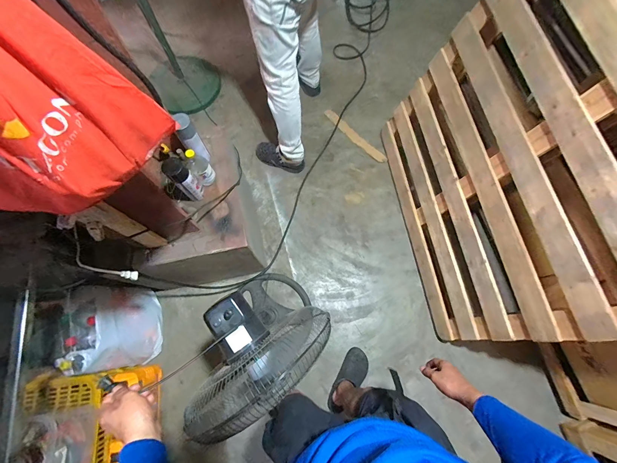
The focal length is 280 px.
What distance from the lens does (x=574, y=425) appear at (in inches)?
46.48

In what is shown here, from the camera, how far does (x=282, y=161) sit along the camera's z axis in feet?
5.08

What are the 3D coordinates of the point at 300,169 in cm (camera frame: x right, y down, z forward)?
(-4.4, -35.4, 161.4)

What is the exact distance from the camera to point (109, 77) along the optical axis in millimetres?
335

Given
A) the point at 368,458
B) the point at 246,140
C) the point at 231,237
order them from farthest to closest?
the point at 246,140 → the point at 231,237 → the point at 368,458

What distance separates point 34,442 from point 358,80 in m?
2.16

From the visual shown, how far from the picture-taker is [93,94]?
0.33 meters

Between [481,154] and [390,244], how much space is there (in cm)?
60.0

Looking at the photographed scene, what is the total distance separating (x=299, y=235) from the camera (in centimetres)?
149.5

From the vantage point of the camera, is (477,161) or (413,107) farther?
(413,107)

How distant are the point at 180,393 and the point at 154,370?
161mm

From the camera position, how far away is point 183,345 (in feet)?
4.57

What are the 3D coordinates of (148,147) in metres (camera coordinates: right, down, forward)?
(-0.244, -0.128, 0.432)

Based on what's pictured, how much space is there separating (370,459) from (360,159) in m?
1.44

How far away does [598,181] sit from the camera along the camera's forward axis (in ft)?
2.37

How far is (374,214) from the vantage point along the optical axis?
1535mm

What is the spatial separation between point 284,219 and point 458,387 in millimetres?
1093

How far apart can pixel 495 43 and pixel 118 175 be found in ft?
4.60

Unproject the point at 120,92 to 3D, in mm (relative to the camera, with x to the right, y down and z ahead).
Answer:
(-235, -173, 353)

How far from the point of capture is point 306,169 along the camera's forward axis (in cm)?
160.8

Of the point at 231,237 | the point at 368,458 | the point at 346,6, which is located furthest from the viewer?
the point at 346,6

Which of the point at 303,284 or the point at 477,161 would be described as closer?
the point at 477,161

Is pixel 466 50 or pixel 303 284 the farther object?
pixel 303 284
